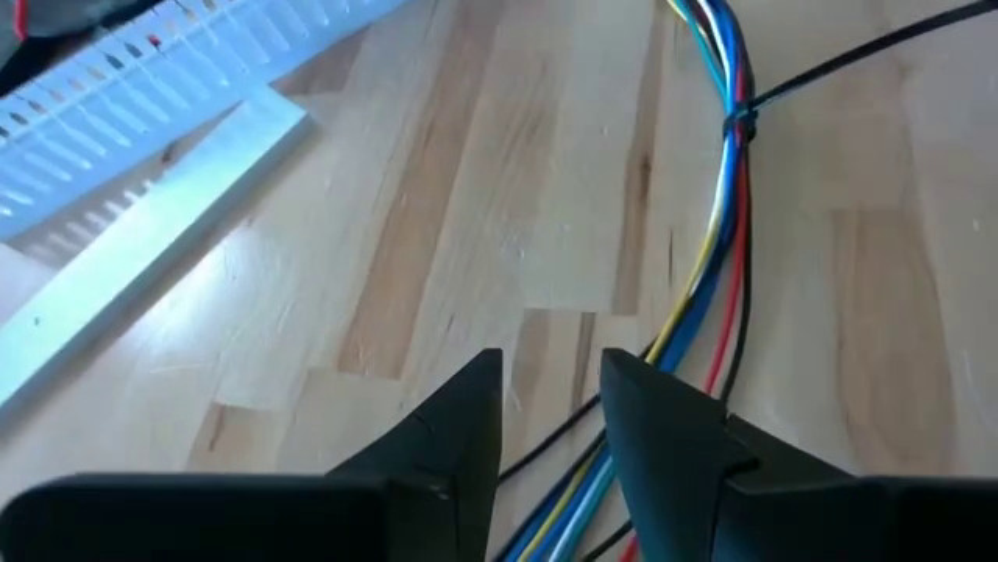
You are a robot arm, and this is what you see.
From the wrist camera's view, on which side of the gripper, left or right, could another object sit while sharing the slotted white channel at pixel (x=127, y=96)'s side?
left
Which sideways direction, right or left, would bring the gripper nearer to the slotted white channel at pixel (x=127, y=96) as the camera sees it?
left
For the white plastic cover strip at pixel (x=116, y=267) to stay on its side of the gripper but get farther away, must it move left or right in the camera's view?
left
